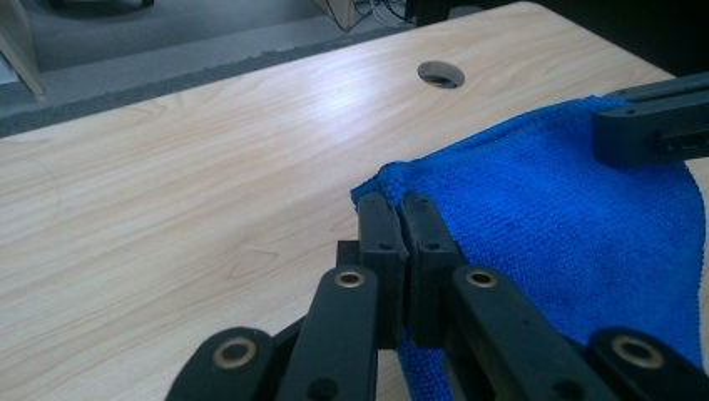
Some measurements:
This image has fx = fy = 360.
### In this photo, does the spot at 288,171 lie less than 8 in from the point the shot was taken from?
no

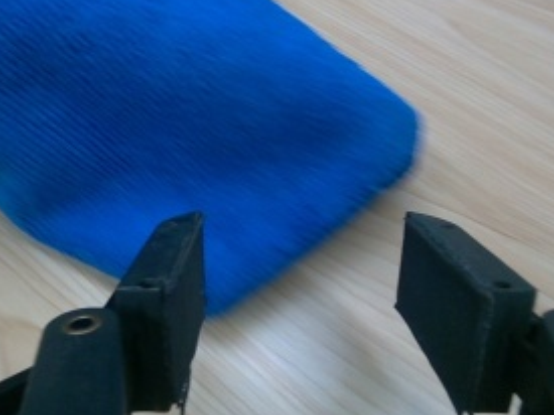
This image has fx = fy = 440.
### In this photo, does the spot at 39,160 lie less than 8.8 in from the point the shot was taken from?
yes

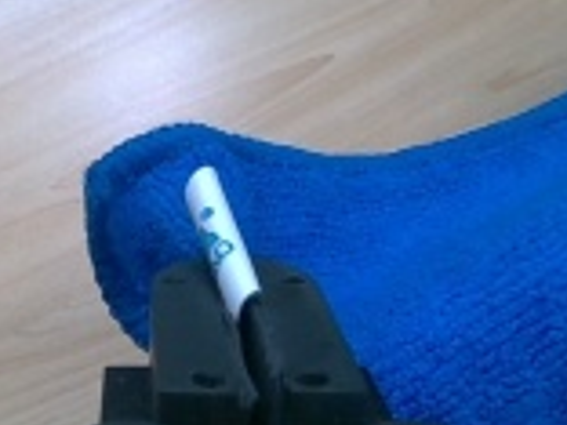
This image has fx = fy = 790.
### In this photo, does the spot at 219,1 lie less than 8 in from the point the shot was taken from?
no

